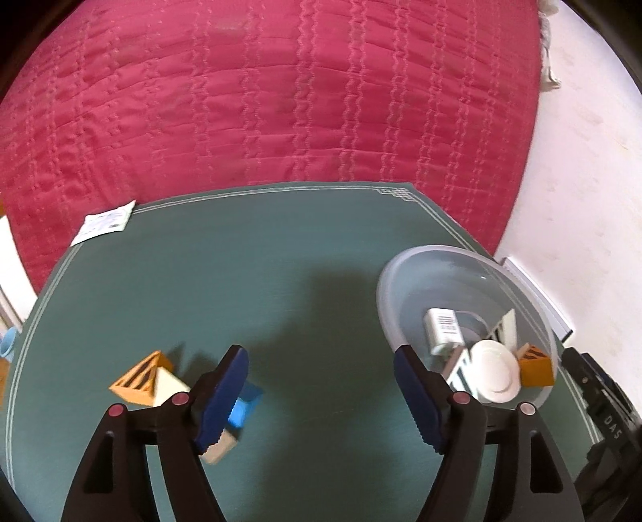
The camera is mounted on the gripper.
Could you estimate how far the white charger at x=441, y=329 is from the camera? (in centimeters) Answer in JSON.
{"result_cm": 21}
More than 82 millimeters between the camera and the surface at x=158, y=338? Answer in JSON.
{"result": true}
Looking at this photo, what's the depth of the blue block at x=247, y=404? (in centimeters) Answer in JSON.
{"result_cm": 15}
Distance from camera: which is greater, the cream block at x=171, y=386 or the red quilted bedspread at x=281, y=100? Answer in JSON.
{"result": "red quilted bedspread"}
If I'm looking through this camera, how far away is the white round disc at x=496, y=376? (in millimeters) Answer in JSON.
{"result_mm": 170}
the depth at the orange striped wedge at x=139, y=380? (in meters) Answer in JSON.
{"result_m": 0.14}
